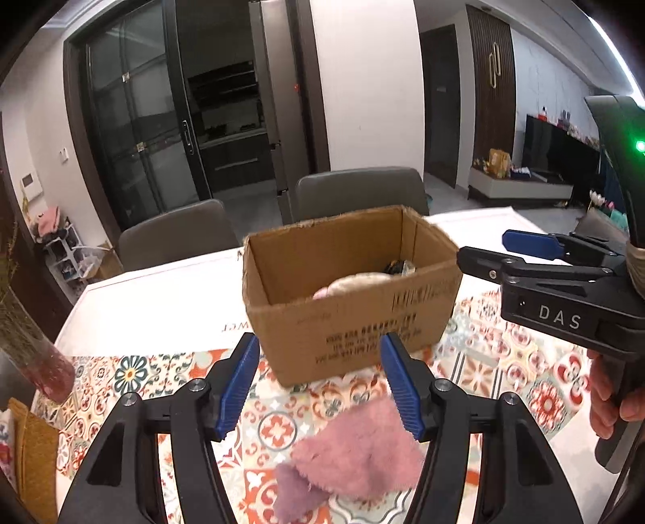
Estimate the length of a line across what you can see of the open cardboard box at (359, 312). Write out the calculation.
Actual size: about 20.5 cm
Edge pixels: (337, 215), (371, 366)
Apparent size = sqrt((371 - 337)^2 + (366 - 215)^2) = 155 px
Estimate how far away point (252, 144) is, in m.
2.773
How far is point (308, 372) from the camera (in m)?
0.279
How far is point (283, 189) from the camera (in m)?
1.577
